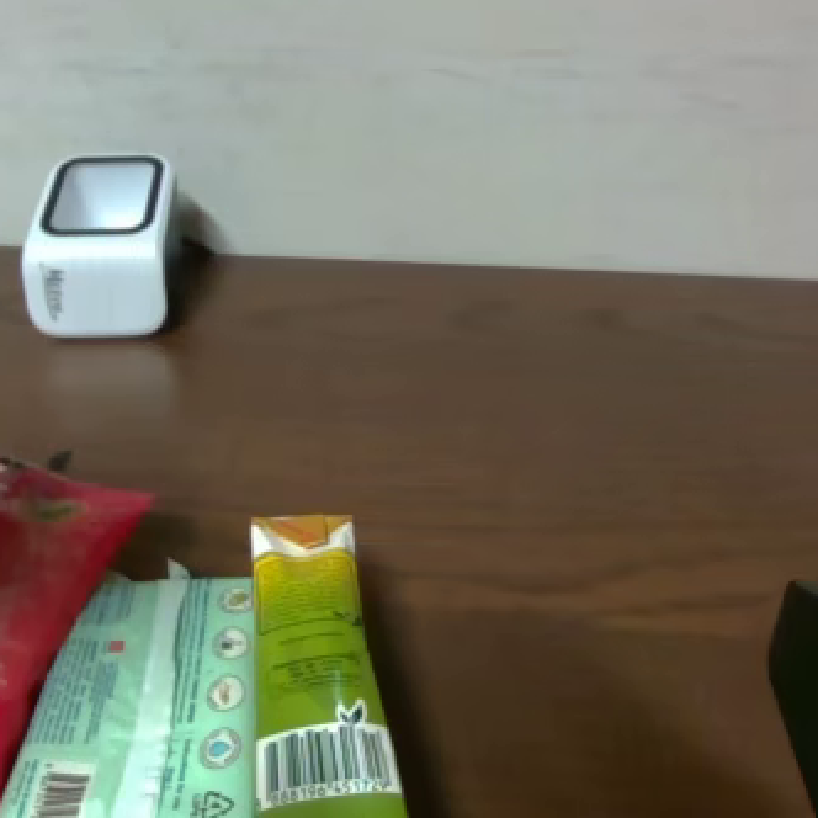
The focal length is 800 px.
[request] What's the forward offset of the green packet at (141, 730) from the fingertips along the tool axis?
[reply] 107 millimeters.
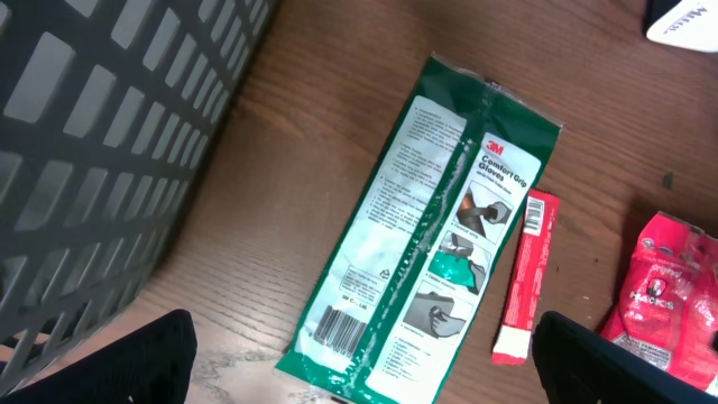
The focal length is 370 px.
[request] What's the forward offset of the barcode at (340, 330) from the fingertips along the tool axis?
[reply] 153 millimeters.
